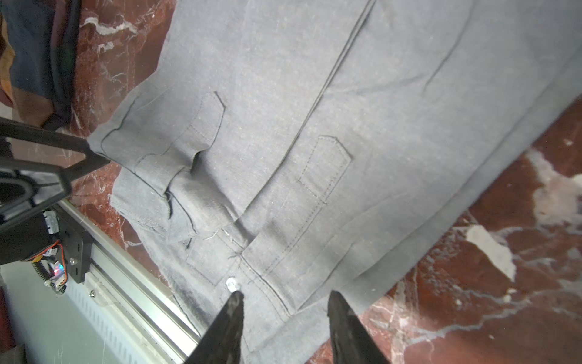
In the gripper's forward direction, the gap from the tips to the button measures 0.04 m.
Relative to my fingers, the button is on my left.
